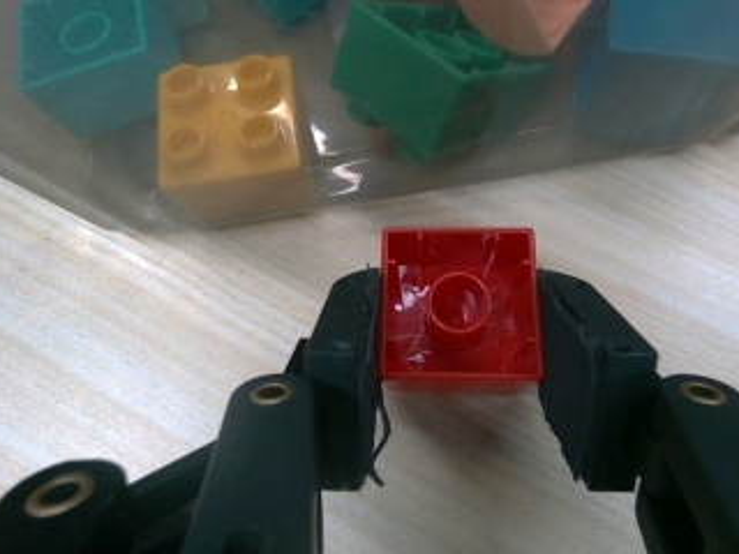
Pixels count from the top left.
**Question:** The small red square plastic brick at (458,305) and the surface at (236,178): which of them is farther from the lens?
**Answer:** The surface at (236,178).

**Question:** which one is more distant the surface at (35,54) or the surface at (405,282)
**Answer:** The surface at (405,282).

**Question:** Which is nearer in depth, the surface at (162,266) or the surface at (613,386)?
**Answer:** The surface at (613,386).

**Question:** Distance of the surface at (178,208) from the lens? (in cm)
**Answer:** 12.3 centimetres.

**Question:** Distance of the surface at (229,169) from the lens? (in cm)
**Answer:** 10.9 centimetres.

